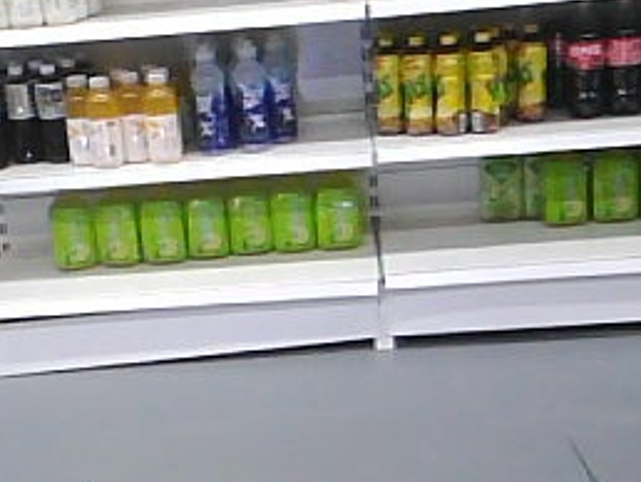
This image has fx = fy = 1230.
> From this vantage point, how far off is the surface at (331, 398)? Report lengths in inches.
Approximately 93.3 inches.
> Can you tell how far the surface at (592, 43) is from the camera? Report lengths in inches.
Roughly 101.3 inches from the viewpoint.
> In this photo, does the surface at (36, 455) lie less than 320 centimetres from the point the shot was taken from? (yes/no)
Yes.
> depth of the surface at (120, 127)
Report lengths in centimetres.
Roughly 251.8 centimetres.
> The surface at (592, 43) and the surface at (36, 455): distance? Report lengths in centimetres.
Somewhere around 138.8 centimetres.
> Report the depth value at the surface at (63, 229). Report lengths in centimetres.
Approximately 269.4 centimetres.
